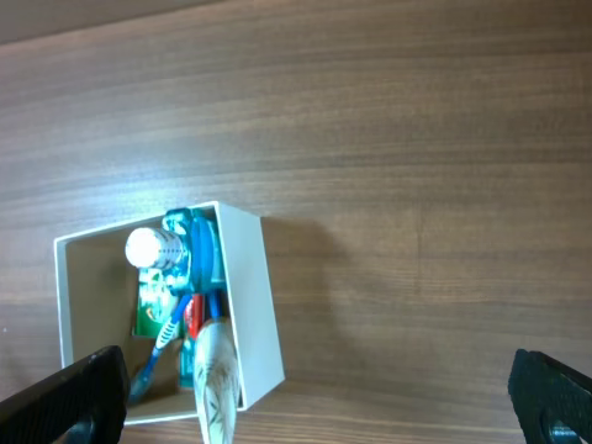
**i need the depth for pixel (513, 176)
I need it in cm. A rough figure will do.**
39

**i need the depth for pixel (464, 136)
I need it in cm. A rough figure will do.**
41

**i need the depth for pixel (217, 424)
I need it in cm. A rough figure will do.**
29

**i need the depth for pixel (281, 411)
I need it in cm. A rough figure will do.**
44

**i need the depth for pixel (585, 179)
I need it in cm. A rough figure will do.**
37

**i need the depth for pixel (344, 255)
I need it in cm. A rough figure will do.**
44

